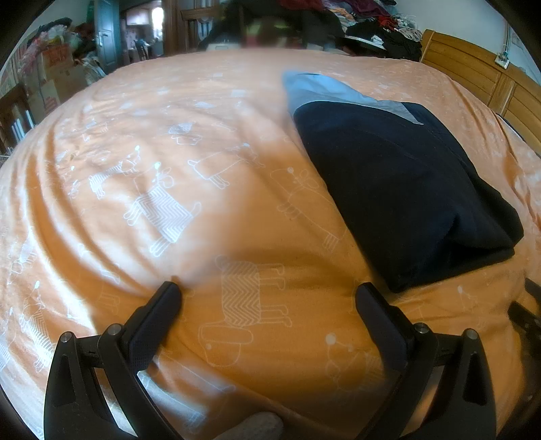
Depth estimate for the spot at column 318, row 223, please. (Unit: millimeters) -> It's about 124 mm away.
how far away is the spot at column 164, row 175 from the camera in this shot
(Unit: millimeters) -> Somewhere near 144 mm.
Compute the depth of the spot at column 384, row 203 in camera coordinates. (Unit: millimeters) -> Close to 103 mm.
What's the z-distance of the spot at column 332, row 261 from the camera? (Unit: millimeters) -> Maybe 108 mm.
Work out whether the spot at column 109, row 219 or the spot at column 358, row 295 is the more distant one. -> The spot at column 109, row 219 lies farther out.
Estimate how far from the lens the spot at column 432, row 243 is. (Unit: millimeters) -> 77 mm or so.
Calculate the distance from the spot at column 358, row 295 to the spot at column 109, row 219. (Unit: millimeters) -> I get 165 mm.
